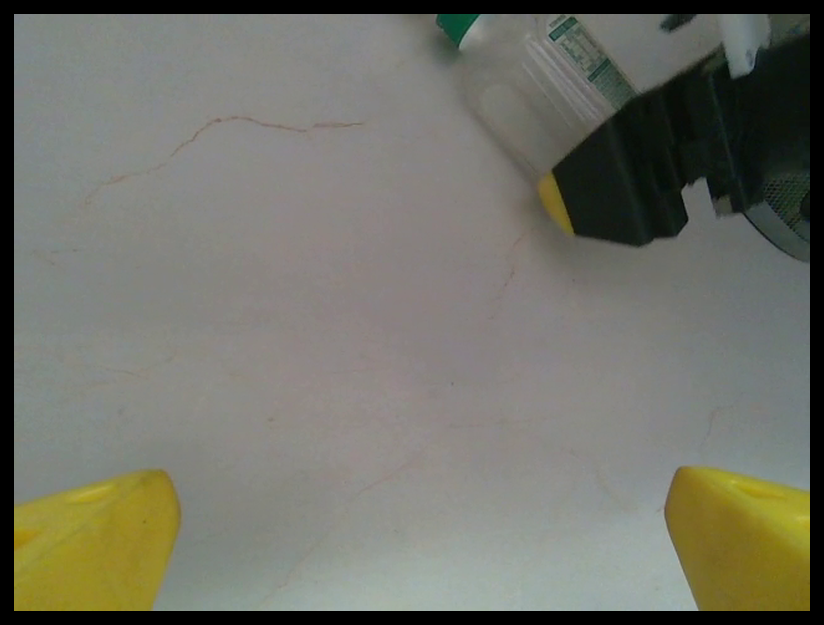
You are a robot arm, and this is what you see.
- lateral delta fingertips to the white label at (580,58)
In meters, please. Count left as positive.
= -0.080
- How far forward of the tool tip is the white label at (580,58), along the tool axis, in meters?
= 0.203
